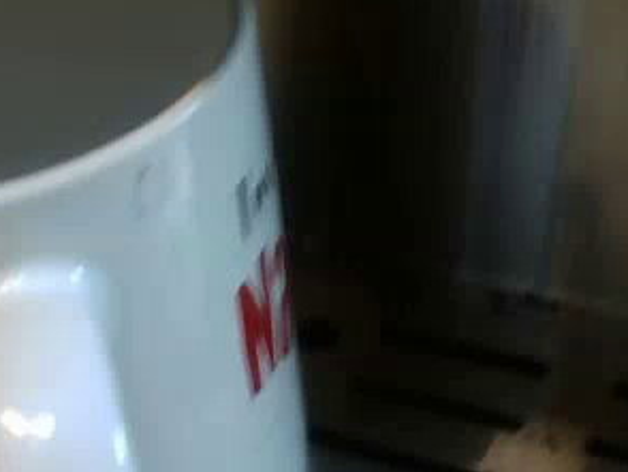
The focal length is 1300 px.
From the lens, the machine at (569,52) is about 0.249 m away.
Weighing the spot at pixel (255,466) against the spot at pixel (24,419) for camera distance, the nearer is the spot at pixel (24,419).
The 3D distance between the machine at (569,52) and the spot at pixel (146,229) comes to 0.107 m.
